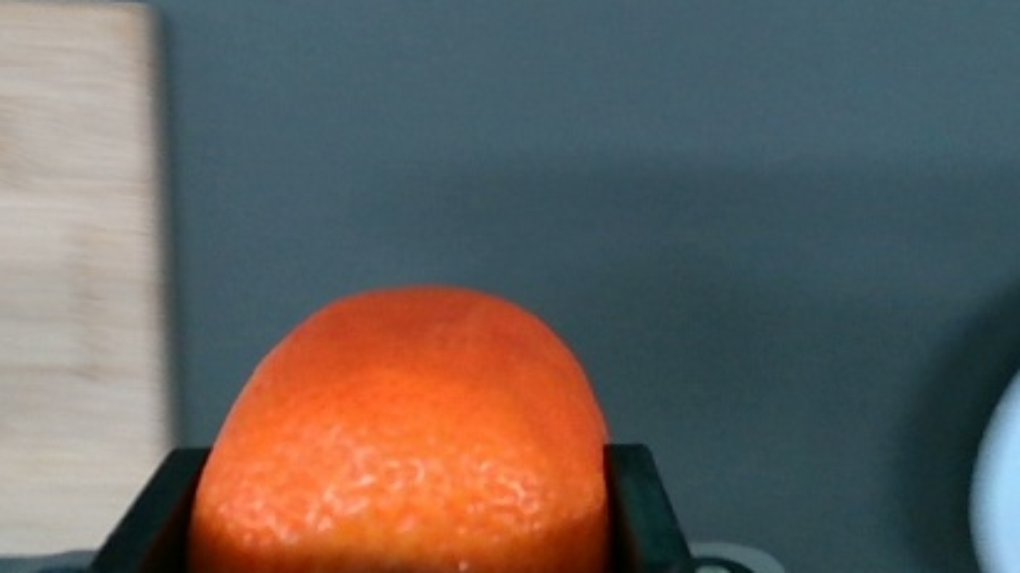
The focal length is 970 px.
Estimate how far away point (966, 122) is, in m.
0.399
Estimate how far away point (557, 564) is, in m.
0.131
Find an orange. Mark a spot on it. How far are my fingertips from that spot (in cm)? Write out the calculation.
Where the fingertips would meet: pixel (411, 530), depth ~ 16.4 cm
Orange: pixel (400, 529), depth ~ 12.8 cm
Ahead = object depth - fingertip depth = 12.8 - 16.4 = -3.6 cm
Right of the fingertips ~ 0.1 cm
Down from the fingertips ~ -1.4 cm
Straight-line distance = sqrt(ahead**2 + right**2 + down**2) = sqrt((-3.6)**2 + 0.1**2 + (-1.4)**2) = 3.9 cm
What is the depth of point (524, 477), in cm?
13.3
